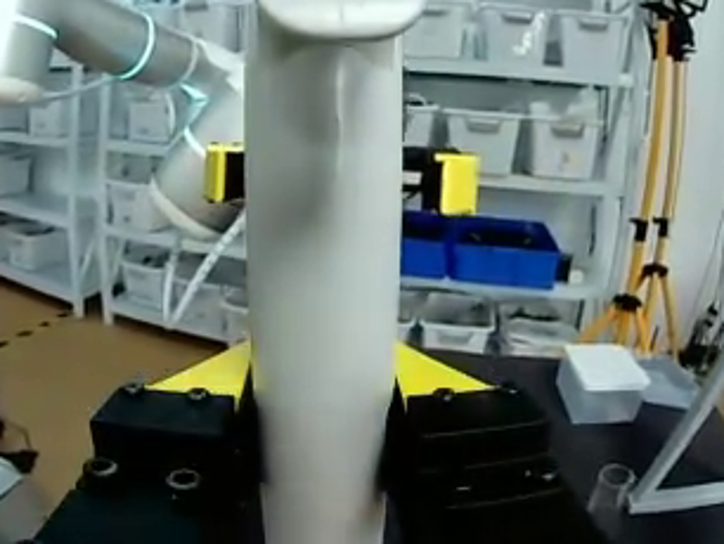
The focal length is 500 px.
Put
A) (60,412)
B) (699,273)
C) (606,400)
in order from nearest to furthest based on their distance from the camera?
1. (606,400)
2. (60,412)
3. (699,273)

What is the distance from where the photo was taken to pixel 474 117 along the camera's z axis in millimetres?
1690

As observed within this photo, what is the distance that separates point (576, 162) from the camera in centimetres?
170.8

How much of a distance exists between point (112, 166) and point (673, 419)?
2.85 metres

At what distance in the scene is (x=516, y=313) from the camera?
2.33 meters

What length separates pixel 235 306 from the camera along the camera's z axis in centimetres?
211.8

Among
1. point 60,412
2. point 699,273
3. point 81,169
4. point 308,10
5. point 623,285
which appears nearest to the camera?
point 308,10

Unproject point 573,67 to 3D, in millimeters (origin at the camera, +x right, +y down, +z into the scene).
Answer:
(829, -741, 1673)

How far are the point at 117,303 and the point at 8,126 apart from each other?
1.32m

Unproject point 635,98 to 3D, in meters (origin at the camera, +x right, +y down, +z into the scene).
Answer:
(1.043, -0.594, 1.592)

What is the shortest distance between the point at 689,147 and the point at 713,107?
26.0 centimetres

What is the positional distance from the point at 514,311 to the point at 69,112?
8.004ft

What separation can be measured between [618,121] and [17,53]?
2.20 m

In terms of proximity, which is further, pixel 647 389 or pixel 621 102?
pixel 621 102

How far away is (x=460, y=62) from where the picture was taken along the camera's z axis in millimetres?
1717

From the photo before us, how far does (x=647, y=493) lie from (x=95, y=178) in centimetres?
285.9

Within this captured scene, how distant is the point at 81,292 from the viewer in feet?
7.82

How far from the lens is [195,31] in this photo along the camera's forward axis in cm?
189.5

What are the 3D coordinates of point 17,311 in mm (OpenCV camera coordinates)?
(-1883, 316, 2306)

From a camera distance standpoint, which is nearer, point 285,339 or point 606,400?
point 285,339

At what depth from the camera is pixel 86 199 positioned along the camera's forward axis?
2.49 meters

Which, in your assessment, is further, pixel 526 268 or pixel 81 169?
pixel 81 169

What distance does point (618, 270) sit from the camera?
182.9cm
